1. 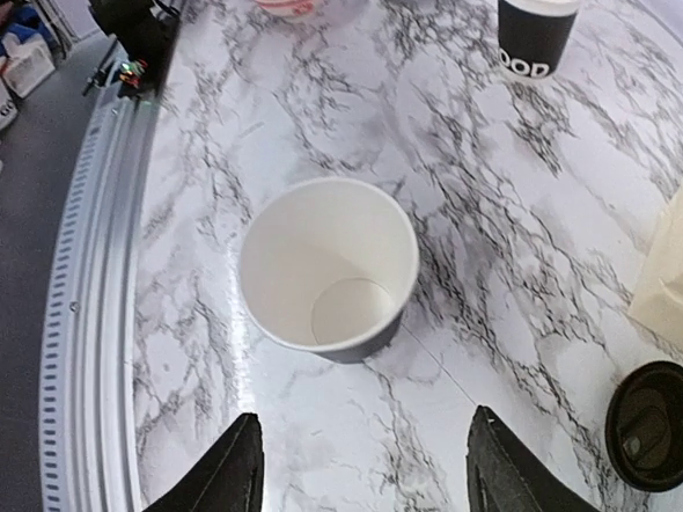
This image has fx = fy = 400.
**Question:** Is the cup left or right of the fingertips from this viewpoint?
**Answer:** right

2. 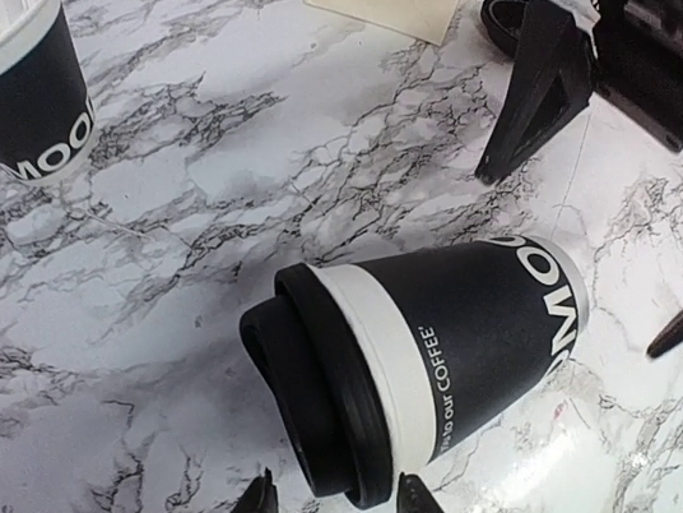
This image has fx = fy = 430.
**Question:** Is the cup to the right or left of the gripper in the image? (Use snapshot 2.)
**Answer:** left

